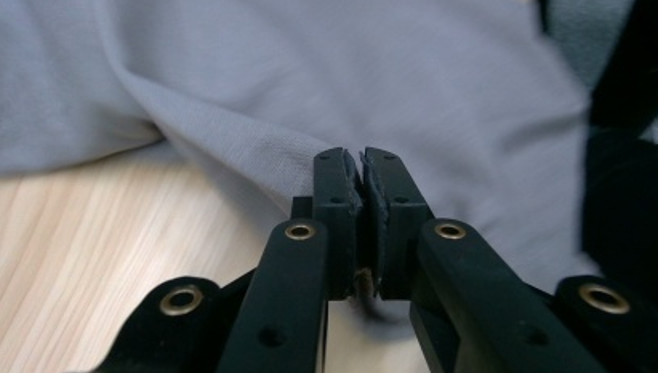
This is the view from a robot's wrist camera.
Does the point at (125, 277) lie beyond 8 cm of the camera? Answer yes or no. Answer: yes
Please identify which of the point at (10, 74) and the point at (236, 276) is nearest the camera. Answer: the point at (236, 276)
How far are the point at (10, 74) and the point at (200, 140) from each other? Answer: 12.9 cm
From where this photo was taken, how far away is the point at (111, 100)? Answer: 17.5 cm
If I drew a straight line from the point at (237, 127) to the point at (111, 100), how long would it be? Answer: 7.2 cm
